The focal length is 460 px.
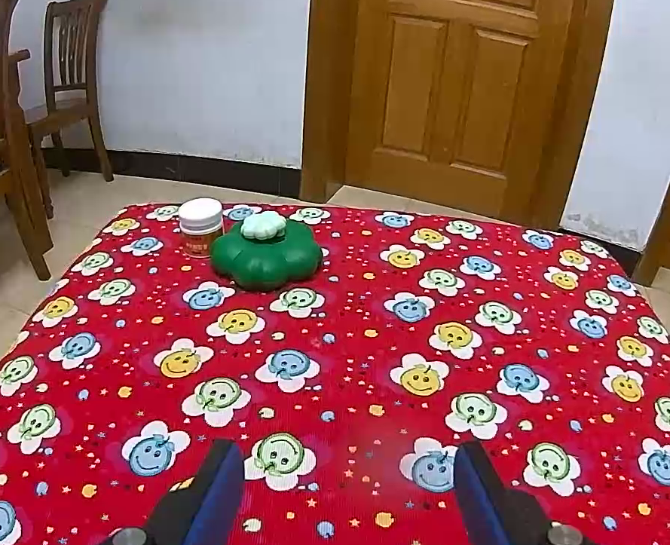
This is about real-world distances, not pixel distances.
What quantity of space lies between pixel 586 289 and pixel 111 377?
0.414m

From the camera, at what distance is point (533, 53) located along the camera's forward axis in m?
1.427

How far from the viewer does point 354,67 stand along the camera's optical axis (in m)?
1.691

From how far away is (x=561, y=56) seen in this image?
138.5 cm

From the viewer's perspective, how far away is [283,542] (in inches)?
7.65

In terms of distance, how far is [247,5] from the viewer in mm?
1470

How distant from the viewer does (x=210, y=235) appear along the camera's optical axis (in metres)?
0.399

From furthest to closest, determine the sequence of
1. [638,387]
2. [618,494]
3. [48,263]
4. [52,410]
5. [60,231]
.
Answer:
[60,231]
[48,263]
[638,387]
[52,410]
[618,494]

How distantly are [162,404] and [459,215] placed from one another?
65.64 inches

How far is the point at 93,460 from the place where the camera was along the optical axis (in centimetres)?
22.4

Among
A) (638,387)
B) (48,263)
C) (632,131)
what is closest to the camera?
(638,387)

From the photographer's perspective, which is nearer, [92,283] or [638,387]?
[638,387]

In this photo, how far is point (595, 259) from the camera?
452 mm

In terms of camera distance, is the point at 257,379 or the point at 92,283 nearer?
the point at 257,379

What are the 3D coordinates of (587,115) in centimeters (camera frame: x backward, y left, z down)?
(-129.5, -80.9, -53.7)

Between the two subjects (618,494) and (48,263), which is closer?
(618,494)

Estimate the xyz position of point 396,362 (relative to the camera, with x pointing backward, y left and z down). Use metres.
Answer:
(-0.305, -0.041, 0.060)

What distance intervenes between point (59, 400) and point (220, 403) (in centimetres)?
11.2

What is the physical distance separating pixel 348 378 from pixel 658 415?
0.227 metres

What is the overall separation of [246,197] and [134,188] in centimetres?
54.0

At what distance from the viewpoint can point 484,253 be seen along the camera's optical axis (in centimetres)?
44.0

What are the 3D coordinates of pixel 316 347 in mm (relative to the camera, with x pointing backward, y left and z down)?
(-315, 13, 51)

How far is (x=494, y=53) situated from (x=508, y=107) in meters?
0.213
